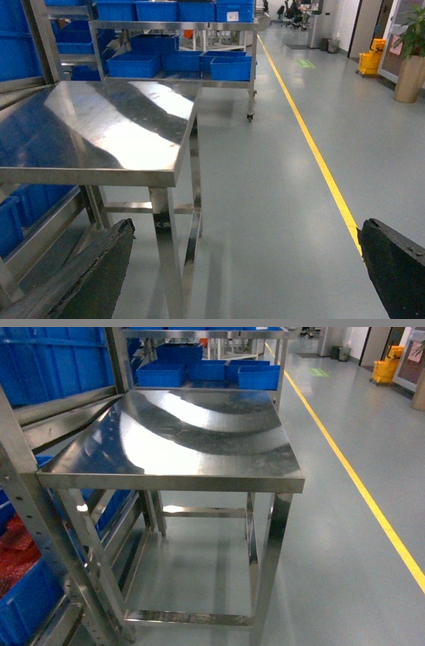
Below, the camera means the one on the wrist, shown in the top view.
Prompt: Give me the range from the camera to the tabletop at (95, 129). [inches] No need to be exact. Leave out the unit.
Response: 28

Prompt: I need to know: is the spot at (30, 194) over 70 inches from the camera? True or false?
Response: False

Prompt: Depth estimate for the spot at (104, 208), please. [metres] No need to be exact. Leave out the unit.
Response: 1.36

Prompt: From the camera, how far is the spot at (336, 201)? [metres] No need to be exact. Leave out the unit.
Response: 1.70

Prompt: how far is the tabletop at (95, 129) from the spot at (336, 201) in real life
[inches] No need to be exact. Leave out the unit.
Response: 58

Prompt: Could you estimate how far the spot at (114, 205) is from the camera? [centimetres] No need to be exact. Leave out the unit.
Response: 137

